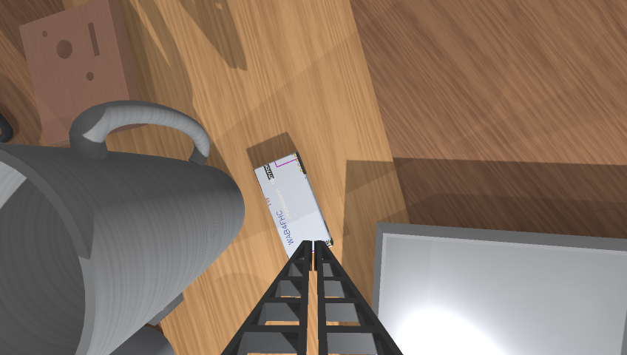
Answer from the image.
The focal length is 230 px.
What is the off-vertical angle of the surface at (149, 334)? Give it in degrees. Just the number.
12
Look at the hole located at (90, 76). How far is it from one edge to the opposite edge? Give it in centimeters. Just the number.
0.7
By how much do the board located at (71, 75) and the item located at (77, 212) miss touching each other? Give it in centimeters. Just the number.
4.7
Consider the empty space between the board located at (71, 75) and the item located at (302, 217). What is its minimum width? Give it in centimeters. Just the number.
10.4
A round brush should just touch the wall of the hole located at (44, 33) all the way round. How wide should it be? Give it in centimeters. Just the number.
0.5
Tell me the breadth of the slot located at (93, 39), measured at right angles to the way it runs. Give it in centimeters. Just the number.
0.5
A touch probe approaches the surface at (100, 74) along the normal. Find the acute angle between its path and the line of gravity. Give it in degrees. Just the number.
0
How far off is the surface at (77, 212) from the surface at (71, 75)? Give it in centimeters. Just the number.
19.7
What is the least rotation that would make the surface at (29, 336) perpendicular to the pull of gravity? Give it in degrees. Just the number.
89
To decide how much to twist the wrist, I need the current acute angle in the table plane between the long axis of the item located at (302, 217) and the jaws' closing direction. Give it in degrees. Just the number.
68
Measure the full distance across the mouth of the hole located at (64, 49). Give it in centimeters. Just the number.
1.5
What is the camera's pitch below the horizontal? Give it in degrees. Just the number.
82
